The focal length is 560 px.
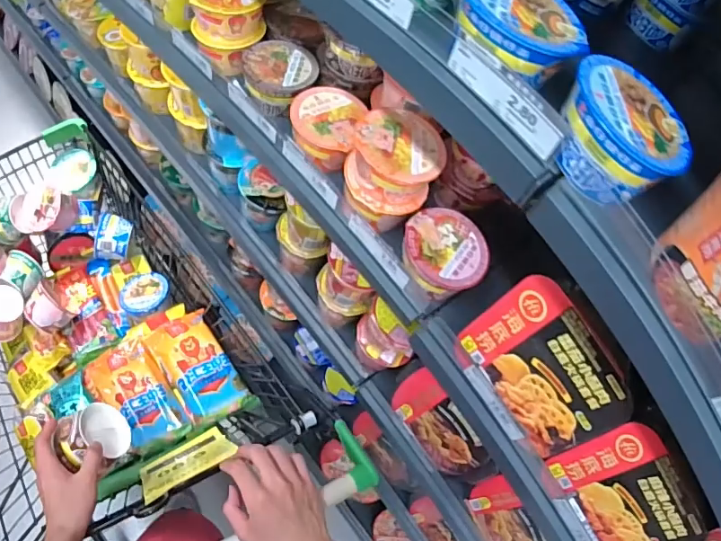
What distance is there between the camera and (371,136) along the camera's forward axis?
57.4cm

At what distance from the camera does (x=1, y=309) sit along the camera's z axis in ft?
2.76

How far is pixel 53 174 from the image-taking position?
958 millimetres

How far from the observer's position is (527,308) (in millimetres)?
540

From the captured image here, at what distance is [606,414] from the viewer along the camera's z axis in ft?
1.68

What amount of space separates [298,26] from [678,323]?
598mm

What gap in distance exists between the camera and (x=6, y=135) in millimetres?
1732

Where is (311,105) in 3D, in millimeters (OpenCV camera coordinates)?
(-51, -201, 655)

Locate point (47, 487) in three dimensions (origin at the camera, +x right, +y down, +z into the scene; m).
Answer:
(-0.354, 0.246, 0.528)

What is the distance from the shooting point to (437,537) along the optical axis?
103.0 centimetres

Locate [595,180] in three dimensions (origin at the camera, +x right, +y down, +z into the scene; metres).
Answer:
(0.166, -0.066, 0.361)

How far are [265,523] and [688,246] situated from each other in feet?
1.56

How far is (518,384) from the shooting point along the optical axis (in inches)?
22.84

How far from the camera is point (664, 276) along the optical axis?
359 millimetres
